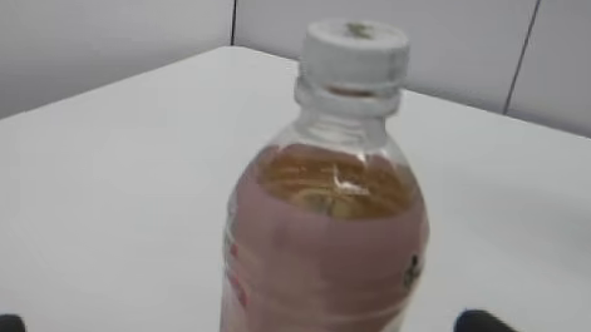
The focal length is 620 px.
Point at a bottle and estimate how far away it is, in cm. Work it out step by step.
Position in the image: (320, 311)
Endpoints: (223, 254), (422, 270)
Apparent size = √((422 - 223)² + (270 - 254)²) = 200 px
Actual size ≈ 6.2 cm
Depth = focal length × actual size / apparent size = 620 × 6.2 / 200 = 19.2 cm
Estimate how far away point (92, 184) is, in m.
0.51
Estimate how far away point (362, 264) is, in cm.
16.9
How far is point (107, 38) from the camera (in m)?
0.77
